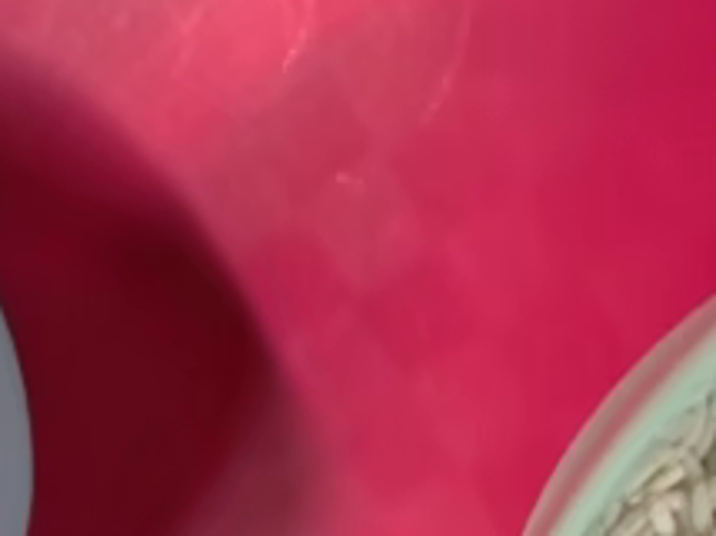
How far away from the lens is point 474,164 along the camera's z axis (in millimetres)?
124

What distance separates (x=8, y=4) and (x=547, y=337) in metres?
0.079

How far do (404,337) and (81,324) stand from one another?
0.045 m

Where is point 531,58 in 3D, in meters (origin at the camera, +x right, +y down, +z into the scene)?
(0.019, -0.023, 0.120)

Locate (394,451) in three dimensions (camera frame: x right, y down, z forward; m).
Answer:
(0.005, 0.023, 0.133)

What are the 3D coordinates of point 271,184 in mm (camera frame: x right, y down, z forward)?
(-10, -10, 133)

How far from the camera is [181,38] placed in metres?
0.134

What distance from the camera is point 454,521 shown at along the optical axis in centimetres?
13.1

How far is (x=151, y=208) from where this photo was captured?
0.139 meters

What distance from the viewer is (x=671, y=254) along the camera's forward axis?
0.118m

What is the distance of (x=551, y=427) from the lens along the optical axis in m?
0.125

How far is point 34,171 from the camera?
0.145 m

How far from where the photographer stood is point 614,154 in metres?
0.118

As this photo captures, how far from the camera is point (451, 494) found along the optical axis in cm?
13.1

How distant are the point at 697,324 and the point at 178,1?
7.2cm

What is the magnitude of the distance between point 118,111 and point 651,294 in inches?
2.71

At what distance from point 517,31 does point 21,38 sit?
2.50 inches
